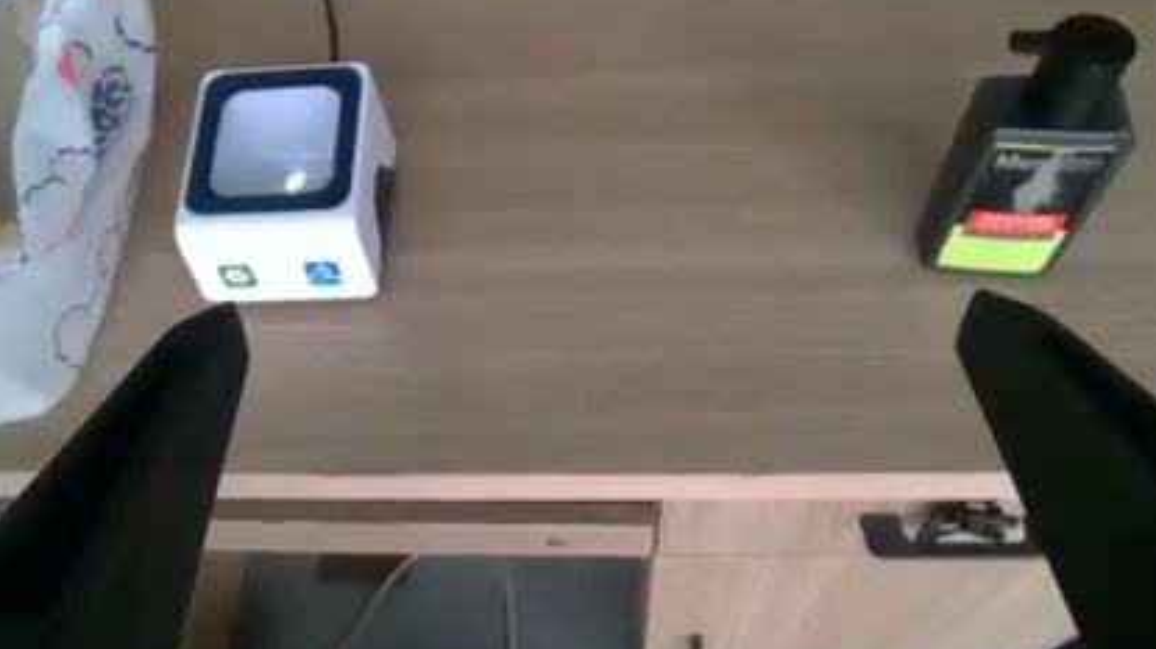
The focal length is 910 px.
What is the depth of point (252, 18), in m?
0.615
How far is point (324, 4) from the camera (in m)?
0.613
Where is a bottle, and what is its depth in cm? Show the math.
Pixel: (1029, 157)
Opposite edges: (986, 270), (1099, 15)
Size in the image = √((1099 - 986)² + (270 - 15)²) = 279 px
Actual size ≈ 12.9 cm
Distance from the camera = focal length · actual size / size in the image = 910 · 12.9 / 279 = 42.1 cm
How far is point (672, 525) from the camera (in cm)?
51.4
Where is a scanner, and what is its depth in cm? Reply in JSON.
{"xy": [288, 179], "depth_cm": 45.3}
